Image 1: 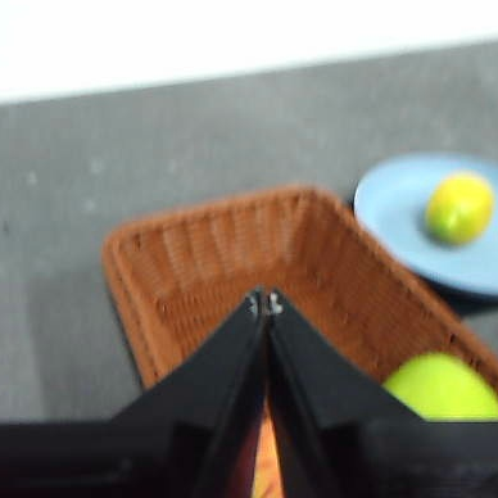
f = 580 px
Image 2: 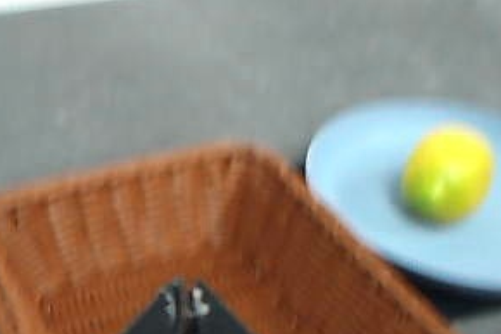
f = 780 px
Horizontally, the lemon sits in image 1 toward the right.
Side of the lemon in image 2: right.
